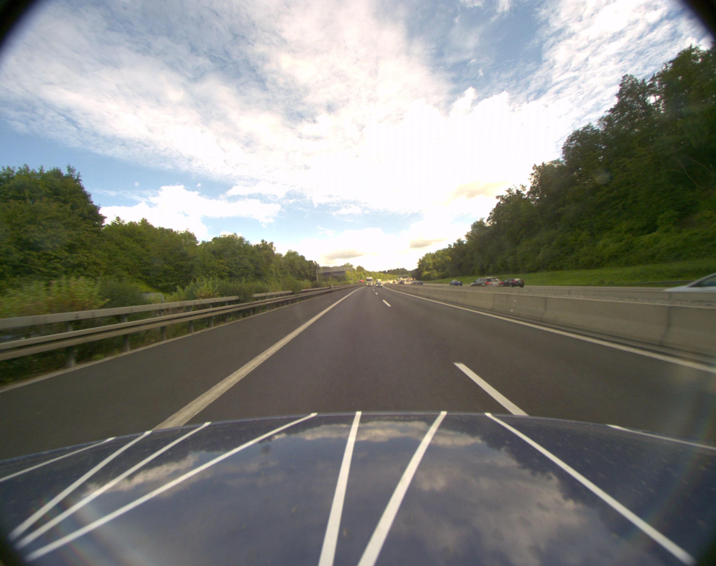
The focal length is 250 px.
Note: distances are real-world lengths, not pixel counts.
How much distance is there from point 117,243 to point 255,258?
1109 inches

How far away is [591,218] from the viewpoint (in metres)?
55.5

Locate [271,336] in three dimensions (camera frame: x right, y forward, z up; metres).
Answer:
(-2.92, 8.34, -1.69)

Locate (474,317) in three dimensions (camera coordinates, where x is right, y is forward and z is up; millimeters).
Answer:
(4912, 10732, -1363)

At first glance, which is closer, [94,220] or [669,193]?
[94,220]

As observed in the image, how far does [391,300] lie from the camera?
22.5m

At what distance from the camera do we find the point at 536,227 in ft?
240

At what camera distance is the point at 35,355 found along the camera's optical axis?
489 centimetres

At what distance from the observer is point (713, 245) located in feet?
106

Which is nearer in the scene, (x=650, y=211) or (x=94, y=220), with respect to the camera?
(x=94, y=220)

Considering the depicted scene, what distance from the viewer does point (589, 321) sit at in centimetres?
711

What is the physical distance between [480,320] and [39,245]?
36559 mm

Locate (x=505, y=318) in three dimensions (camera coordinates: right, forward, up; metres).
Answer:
(6.12, 10.51, -1.38)

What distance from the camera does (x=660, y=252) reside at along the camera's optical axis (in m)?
37.2

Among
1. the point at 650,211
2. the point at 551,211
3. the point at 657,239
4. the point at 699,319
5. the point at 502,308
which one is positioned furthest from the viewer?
the point at 551,211

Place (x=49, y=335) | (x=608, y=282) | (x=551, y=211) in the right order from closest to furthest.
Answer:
(x=49, y=335), (x=608, y=282), (x=551, y=211)

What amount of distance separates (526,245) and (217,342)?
253 ft

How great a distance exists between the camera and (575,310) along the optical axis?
757 centimetres

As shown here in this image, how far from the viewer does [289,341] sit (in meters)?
7.61

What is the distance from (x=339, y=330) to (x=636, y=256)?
56.0 metres

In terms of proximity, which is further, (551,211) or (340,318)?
(551,211)

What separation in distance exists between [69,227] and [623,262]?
2991 inches

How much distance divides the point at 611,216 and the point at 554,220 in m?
18.4
